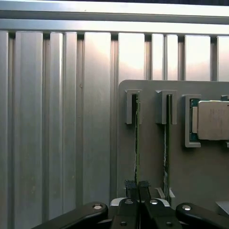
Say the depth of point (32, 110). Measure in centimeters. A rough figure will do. The depth is 22 cm.
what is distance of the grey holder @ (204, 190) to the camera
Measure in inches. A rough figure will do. It's 8 in away.
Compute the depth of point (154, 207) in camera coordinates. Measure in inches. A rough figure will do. 4 in or so.
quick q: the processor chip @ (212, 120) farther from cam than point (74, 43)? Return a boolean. False
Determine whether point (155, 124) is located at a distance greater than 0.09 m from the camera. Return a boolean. True
